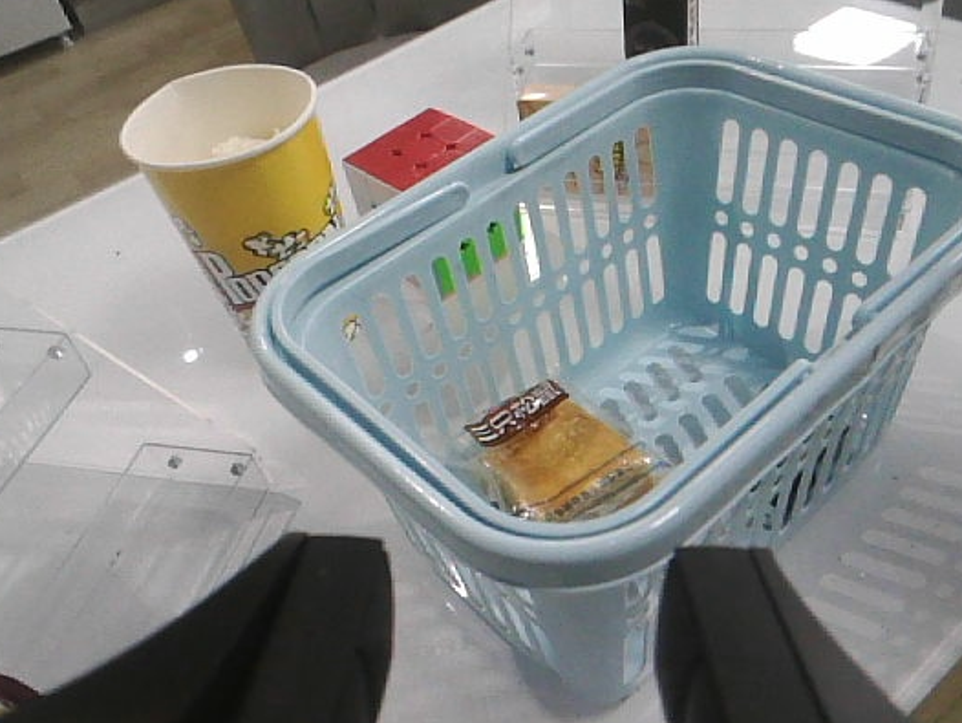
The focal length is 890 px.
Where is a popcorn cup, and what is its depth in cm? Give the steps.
Position in the image: (271, 205)
Edges: (177, 226), (321, 132)
Apparent size = √((321 - 177)² + (226 - 132)²) = 172 px
Physical size ≈ 10.5 cm
Depth = focal length × physical size / apparent size = 890 × 10.5 / 172 = 54.3 cm
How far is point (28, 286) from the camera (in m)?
0.757
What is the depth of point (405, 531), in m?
0.533
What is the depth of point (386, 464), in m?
0.327
